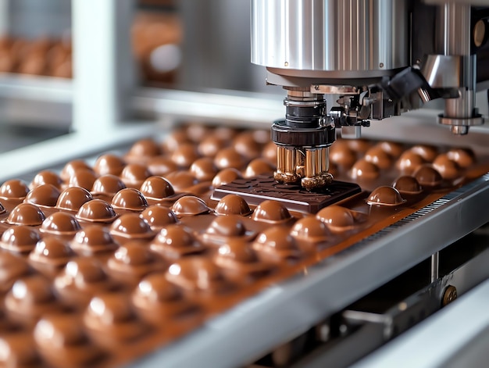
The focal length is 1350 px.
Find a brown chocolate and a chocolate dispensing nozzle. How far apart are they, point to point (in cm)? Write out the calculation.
Brown chocolate: pixel (286, 192), depth ≈ 102.4 cm
Chocolate dispensing nozzle: pixel (304, 141), depth ≈ 100.0 cm
Gap across the image ≈ 4.0 cm
Depth gap = 102.4 - 100.0 = 2.4 cm
Total distance = √(gap across the image² + depth gap²) = √(4.0² + 2.4²) = 4.7 cm
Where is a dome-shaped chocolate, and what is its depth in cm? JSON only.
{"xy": [96, 212], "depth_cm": 97.4}
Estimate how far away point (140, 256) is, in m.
0.876
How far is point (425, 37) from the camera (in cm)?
100.2
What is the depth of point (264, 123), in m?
1.303
